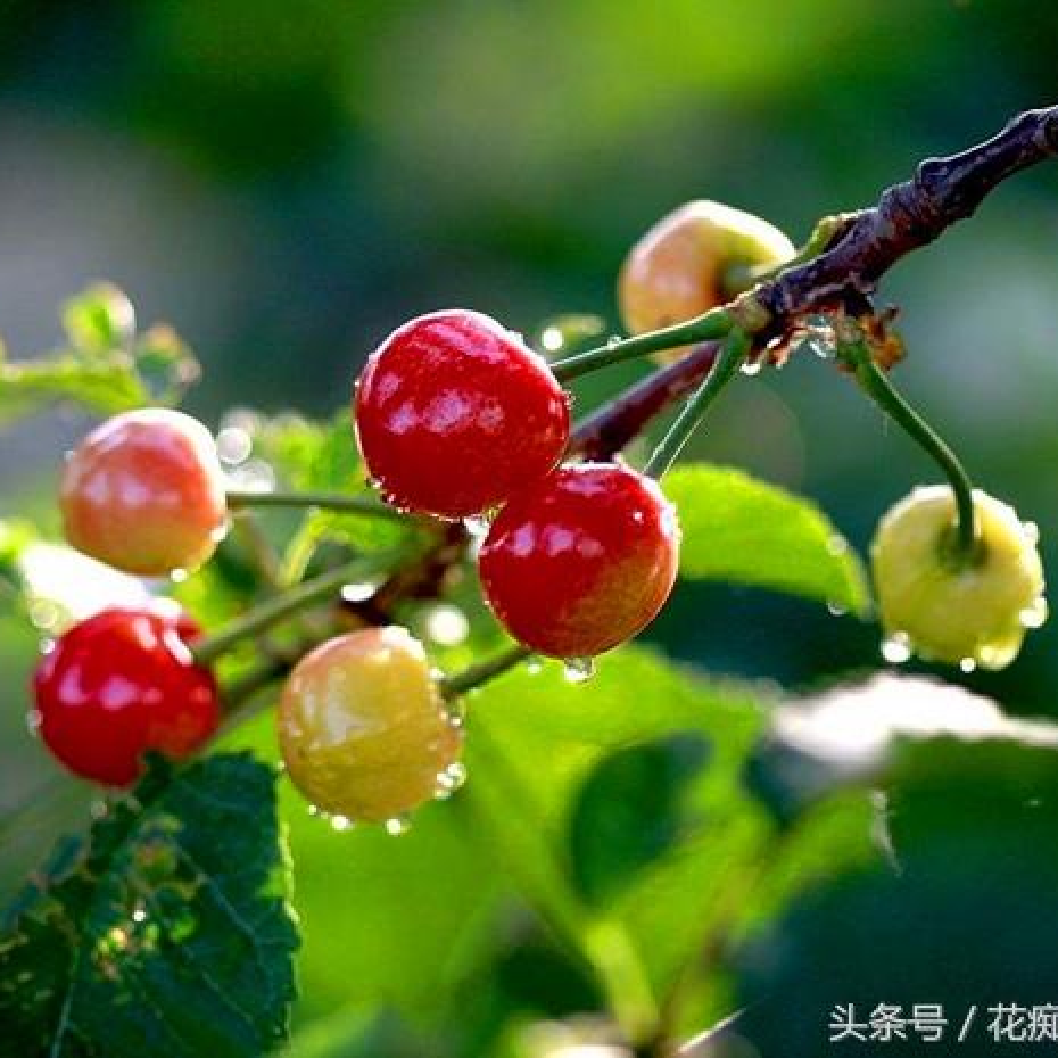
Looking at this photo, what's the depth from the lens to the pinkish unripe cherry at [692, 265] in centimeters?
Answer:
29.0 cm
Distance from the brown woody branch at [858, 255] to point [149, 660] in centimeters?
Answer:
7.3 cm
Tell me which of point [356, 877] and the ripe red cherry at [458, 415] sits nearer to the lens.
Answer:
The ripe red cherry at [458, 415]
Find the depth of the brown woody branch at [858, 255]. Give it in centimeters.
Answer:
25.0 cm
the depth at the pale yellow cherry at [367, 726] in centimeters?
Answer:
26.8 cm
